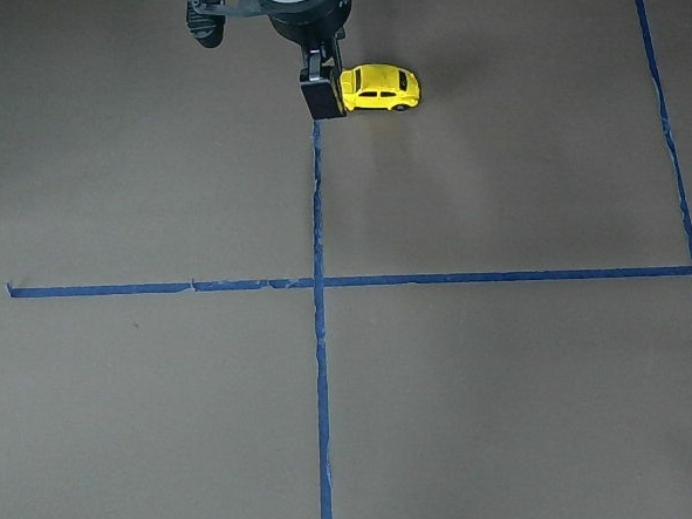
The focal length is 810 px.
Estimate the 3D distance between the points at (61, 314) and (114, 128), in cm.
21.1
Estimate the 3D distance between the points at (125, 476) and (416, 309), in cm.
31.8
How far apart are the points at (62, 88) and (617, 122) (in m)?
0.633
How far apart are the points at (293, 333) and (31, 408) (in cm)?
25.9
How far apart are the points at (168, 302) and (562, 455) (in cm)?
41.5
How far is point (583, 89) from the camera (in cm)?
94.0
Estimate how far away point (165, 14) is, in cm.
95.9
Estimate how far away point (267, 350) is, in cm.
80.7
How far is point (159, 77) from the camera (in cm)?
92.2
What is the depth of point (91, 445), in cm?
75.7
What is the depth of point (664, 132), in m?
0.924
